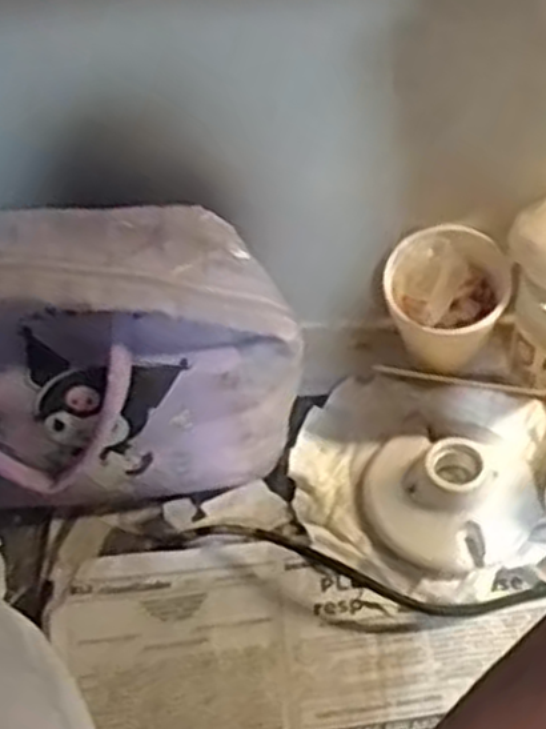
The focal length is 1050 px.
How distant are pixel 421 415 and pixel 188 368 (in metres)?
0.16

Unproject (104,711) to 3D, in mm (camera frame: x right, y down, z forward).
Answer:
(-97, 201, 605)

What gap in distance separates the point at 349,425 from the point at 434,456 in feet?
0.24

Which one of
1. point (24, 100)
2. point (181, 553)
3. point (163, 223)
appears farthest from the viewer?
point (24, 100)

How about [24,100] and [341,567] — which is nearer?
[341,567]

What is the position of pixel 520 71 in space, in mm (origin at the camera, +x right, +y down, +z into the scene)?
(230, -270, 982)

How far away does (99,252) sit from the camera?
57.6cm

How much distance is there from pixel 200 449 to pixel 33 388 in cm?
10.6

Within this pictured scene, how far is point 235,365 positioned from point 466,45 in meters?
0.47

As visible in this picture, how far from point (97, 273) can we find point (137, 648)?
0.728 ft

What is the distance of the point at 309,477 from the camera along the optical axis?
2.200ft

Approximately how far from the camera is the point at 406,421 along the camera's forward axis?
688mm

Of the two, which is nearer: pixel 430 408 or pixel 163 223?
pixel 163 223

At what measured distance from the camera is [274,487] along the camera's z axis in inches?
26.86

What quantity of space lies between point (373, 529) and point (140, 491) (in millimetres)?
148

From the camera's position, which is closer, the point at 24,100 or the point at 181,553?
the point at 181,553

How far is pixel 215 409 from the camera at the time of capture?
64.4cm

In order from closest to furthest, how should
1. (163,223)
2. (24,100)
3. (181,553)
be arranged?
(163,223), (181,553), (24,100)

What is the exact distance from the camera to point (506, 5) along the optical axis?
95.4cm

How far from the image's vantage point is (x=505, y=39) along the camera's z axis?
96.5cm

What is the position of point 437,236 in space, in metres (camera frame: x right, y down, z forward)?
(0.102, -0.078, 0.651)

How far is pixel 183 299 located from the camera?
597 millimetres

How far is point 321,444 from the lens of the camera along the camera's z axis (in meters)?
0.68
